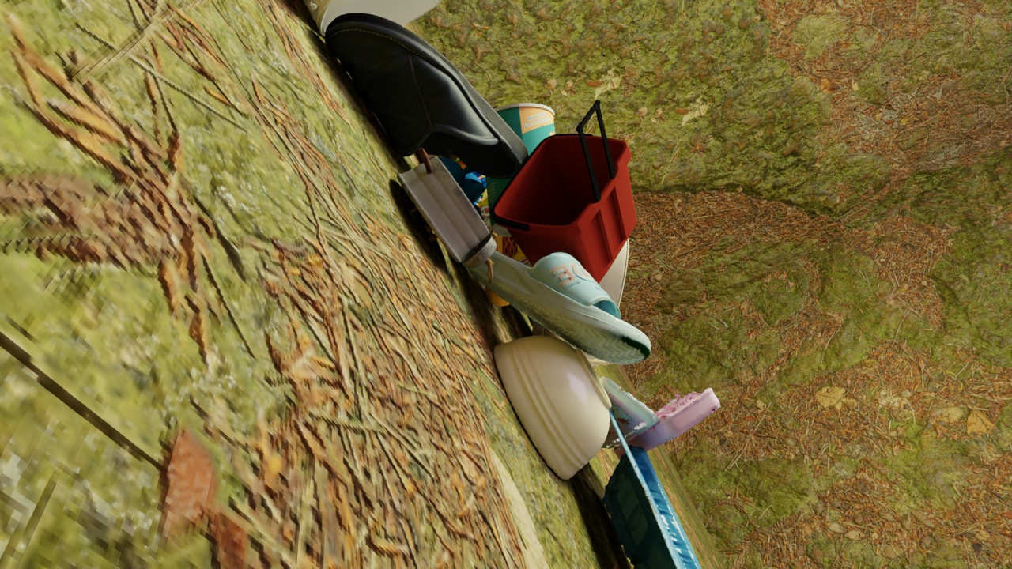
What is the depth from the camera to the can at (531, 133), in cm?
92.5
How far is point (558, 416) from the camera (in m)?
0.690
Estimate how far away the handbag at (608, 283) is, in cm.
97.5
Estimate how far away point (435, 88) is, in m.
0.735
